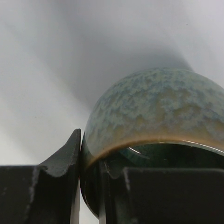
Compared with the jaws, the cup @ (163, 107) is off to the right.
